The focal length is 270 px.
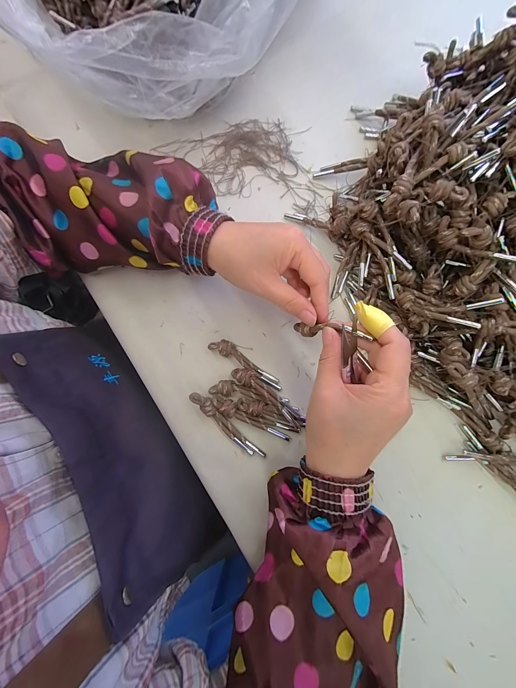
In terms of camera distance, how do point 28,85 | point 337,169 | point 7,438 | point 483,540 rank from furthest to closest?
point 28,85 → point 337,169 → point 483,540 → point 7,438

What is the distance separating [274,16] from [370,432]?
0.346 meters

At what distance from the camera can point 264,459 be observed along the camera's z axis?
0.269 m

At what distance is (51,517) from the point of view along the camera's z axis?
0.189m

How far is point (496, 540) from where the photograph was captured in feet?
0.818

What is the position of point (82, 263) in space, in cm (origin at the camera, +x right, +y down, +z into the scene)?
(-18.1, -8.3, 27.7)

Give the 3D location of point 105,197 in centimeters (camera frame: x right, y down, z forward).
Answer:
(-13.3, -12.8, 23.5)

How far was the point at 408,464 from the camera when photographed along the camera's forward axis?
26.6cm

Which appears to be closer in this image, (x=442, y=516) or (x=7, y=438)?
(x=7, y=438)

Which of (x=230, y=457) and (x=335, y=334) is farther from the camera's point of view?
(x=230, y=457)

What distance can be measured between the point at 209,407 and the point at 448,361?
222 mm

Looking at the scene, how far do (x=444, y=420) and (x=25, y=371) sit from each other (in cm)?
38.4

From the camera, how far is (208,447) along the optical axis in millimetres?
267

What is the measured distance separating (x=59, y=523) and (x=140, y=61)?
37.7 centimetres

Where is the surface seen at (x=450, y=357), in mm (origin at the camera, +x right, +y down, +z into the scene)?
(169, 12, 237)

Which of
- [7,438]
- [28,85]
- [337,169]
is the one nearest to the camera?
[7,438]

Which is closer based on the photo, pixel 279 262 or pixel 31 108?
pixel 279 262

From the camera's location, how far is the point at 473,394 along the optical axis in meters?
0.246

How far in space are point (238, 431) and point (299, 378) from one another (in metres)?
0.082

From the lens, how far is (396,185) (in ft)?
0.762

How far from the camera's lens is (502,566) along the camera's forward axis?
244 millimetres

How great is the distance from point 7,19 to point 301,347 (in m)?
0.376

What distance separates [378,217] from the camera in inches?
10.13
